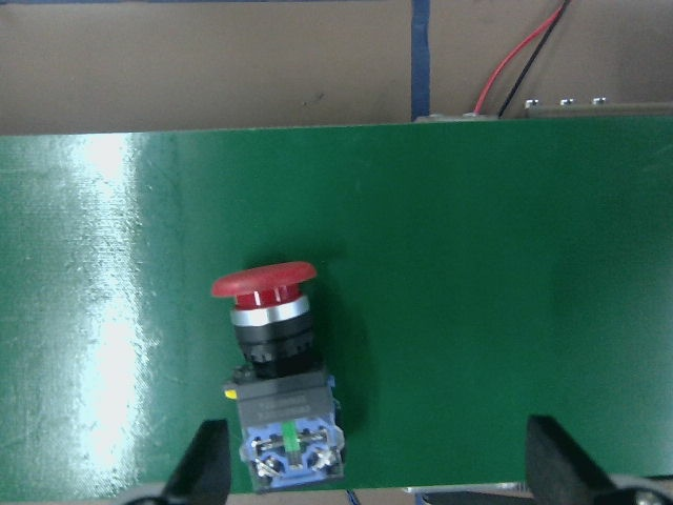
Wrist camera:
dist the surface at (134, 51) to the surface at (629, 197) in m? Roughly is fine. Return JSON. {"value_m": 0.26}
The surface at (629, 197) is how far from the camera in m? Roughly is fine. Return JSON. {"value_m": 0.20}
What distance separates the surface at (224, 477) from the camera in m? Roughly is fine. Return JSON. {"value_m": 0.14}
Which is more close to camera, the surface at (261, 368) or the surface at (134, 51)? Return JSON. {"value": "surface at (261, 368)"}
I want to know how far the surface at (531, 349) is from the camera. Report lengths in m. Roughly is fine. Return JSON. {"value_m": 0.20}
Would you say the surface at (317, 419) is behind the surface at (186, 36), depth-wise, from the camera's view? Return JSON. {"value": false}
